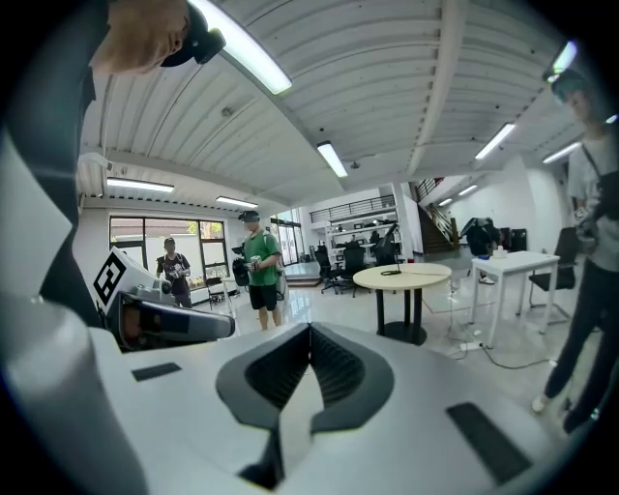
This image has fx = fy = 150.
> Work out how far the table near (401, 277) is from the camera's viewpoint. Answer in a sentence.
The camera is separated from the table near (401, 277) by 1.15 m.
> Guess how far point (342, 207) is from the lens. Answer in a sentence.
The camera sees point (342, 207) at a depth of 6.07 m.
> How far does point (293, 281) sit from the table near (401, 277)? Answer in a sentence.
Measured point to point, the table near (401, 277) and point (293, 281) are 3.83 m apart.
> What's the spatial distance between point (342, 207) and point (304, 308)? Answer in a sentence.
The vector from point (342, 207) to point (304, 308) has a length of 4.77 m.
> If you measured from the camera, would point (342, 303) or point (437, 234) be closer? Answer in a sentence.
When point (342, 303) and point (437, 234) are compared by distance to the camera, the closer is point (342, 303).
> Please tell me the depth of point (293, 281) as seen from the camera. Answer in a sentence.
From the lens, point (293, 281) is about 4.65 m away.
